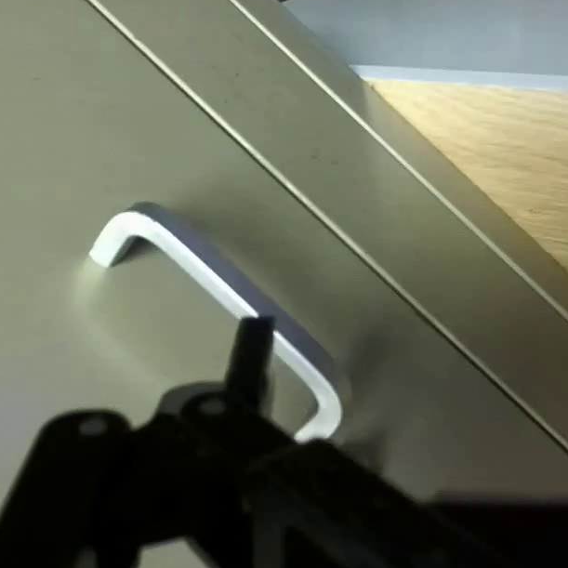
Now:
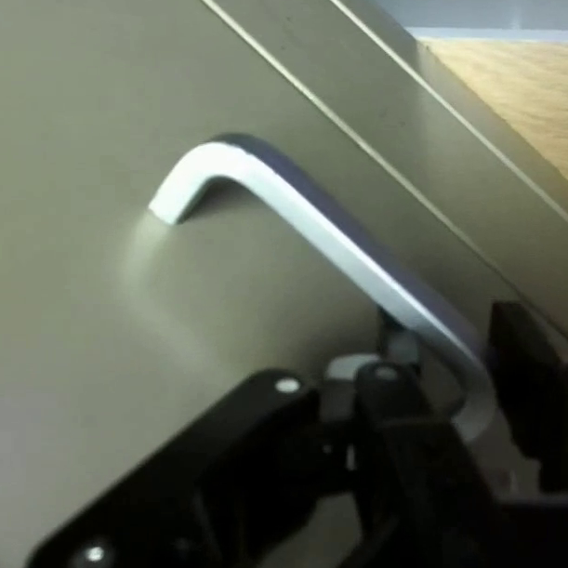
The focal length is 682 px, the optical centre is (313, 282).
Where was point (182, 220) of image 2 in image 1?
[116, 264]
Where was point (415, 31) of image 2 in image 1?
[363, 70]
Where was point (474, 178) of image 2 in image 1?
[397, 211]
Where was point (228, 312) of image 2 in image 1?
[148, 341]
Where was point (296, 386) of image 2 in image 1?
on the gripper
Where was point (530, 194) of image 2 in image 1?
[452, 221]
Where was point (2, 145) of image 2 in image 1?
out of view
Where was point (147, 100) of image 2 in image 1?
[96, 167]
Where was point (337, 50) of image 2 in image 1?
[278, 101]
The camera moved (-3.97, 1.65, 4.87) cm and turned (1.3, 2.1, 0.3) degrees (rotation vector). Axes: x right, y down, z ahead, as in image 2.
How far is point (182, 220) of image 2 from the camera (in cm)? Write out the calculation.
Match in image 1: (116, 264)
Lens distortion: small
Without the rotation = (116, 264) rotated by (-1.3, -2.1, -0.3) degrees = (89, 280)
Disparity in x = 89 - 182 = -93 px
Pixels from centre = 89 - 313 = -224 px
Depth = (focal length × move right - pixels from centre × move ahead) / disparity = (682 × (-3.97) - (-224) × 4.87) / (-93) = (-2707.54 - (-1090.88)) / (-93) = -1616.66 / (-93) = 17.4 cm
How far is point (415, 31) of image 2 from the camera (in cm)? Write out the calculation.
Match in image 1: (363, 70)
Lens distortion: small
Without the rotation = (363, 70) rotated by (-1.3, -2.1, -0.3) degrees = (337, 87)
Disparity in x = 337 - 415 = -78 px
Pixels from centre = 337 - 313 = 24 px
Depth = (focal length × move right - pixels from centre × move ahead) / disparity = (682 × (-3.97) - 24 × 4.87) / (-78) = (-2707.54 - 116.88) / (-78) = -2824.42 / (-78) = 36.2 cm
